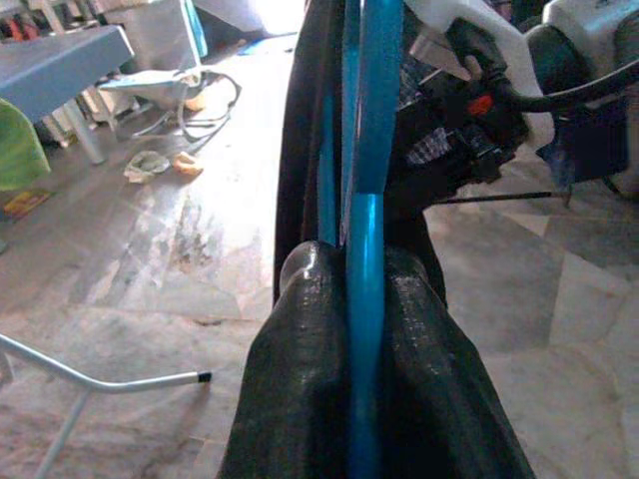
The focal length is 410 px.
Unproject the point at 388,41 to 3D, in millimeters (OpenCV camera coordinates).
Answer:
(11, -34, 70)

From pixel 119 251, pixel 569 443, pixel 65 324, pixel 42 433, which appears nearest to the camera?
pixel 569 443

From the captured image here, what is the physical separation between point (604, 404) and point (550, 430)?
0.12m

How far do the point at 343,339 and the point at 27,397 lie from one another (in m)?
1.20

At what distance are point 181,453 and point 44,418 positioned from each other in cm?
35.8

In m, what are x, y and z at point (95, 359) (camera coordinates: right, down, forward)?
(-0.573, 0.309, 1.014)

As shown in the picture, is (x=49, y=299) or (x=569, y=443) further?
(x=49, y=299)

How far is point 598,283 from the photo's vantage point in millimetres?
981

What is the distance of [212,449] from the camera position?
812 mm

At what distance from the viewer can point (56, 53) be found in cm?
46.2

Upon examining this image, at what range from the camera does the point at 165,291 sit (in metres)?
1.17

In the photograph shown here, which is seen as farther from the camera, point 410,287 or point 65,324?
point 65,324

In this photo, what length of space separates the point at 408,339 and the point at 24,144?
0.40 metres

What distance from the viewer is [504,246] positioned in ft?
3.66

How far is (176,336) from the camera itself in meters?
1.03

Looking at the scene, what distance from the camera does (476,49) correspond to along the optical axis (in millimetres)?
150

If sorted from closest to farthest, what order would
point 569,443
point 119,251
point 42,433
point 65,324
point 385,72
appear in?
1. point 385,72
2. point 569,443
3. point 42,433
4. point 65,324
5. point 119,251

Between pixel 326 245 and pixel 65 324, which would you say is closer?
pixel 326 245

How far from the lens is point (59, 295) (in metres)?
1.22

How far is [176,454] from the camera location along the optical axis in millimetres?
816

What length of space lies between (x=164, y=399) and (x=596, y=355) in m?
0.94

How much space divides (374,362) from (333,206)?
0.06 meters

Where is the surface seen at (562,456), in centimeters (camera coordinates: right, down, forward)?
(42.8, 39.4, 72.2)
